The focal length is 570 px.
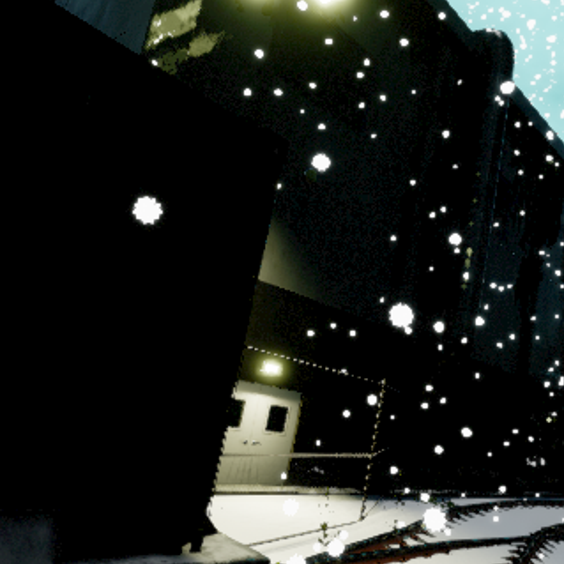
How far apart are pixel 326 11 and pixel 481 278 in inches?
370

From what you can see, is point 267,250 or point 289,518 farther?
point 267,250

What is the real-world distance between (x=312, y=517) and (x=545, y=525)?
7750mm

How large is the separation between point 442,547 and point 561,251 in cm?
2149

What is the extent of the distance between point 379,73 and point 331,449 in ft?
37.7

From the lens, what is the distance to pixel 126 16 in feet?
45.9

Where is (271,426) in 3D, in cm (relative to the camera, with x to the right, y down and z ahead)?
(-22, 374, 1471)

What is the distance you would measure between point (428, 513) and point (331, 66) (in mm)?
14296

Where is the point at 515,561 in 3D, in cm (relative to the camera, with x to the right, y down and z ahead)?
(419, 496, 987)

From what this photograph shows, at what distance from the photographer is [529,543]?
38.0 feet

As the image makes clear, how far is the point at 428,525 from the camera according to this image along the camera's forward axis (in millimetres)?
4267

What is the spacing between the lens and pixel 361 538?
412 inches

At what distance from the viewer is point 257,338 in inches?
560

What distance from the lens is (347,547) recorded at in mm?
8862

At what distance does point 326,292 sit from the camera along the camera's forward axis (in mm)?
15923

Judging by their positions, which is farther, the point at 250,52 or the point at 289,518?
the point at 250,52

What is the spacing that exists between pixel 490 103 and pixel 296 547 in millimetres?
15886

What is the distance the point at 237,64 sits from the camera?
13.7 metres

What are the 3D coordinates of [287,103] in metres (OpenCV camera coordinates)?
(0.19, -4.69, 14.82)

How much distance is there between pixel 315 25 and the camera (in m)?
15.7
